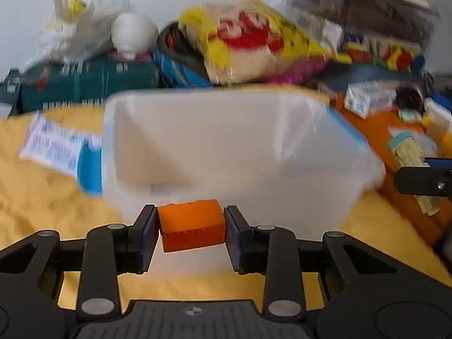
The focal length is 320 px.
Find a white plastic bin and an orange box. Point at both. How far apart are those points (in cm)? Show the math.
White plastic bin: pixel (274, 153), depth ≈ 44.9 cm
Orange box: pixel (189, 226), depth ≈ 13.9 cm
Gap in the image plane ≈ 12.5 cm
Depth gap = 44.9 - 13.9 = 31.0 cm
Total distance = √(gap in the image plane² + depth gap²) = √(12.5² + 31.0²) = 33.4 cm
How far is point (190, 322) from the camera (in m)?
0.056
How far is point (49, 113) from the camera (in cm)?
49.2
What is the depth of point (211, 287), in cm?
30.9
